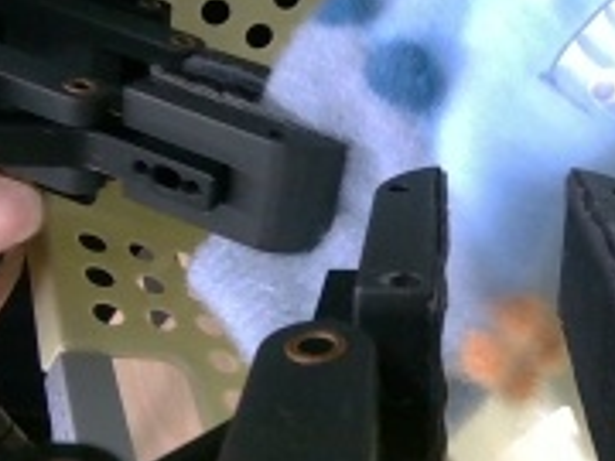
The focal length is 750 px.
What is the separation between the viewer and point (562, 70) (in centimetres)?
11.8

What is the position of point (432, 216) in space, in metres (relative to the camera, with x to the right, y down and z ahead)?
(0.015, -0.002, 0.087)

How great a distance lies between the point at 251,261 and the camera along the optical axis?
150 mm

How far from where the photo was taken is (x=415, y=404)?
0.073 m

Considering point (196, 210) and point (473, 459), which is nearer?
point (196, 210)

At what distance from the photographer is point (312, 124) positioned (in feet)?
0.463

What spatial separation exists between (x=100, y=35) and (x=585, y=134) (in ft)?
0.369

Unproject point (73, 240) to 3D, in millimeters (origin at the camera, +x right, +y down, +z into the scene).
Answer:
(-67, 2, 233)

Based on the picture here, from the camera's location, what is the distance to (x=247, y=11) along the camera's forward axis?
0.723 ft

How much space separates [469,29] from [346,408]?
8.5 centimetres

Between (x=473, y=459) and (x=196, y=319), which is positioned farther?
(x=196, y=319)

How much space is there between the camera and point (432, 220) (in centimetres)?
8.6

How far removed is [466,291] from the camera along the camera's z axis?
0.127 m

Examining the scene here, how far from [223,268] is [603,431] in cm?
8.9

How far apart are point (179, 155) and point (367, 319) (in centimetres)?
7.7

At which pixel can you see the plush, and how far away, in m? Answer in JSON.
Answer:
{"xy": [562, 5], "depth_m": 0.116}

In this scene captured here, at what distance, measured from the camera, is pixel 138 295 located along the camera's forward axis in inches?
9.06

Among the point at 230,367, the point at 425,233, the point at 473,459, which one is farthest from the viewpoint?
the point at 230,367
